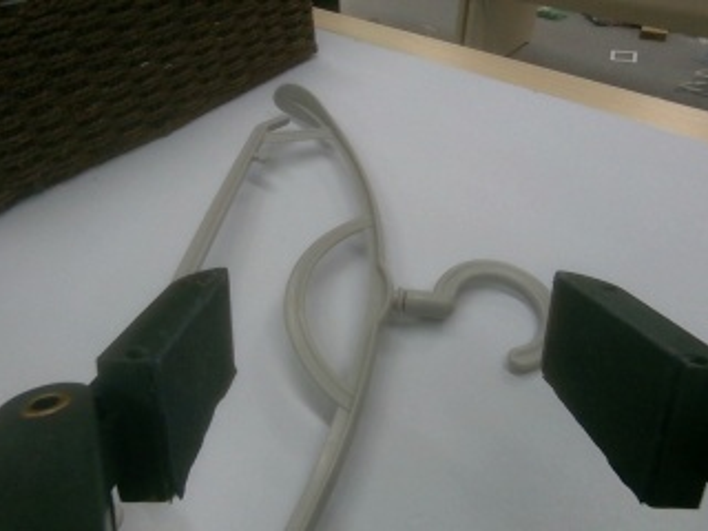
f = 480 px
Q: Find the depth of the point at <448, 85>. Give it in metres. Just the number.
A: 0.421
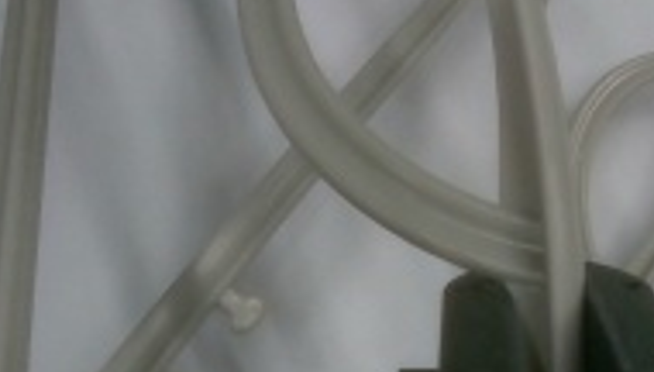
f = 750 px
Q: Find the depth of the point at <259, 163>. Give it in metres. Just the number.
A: 0.225
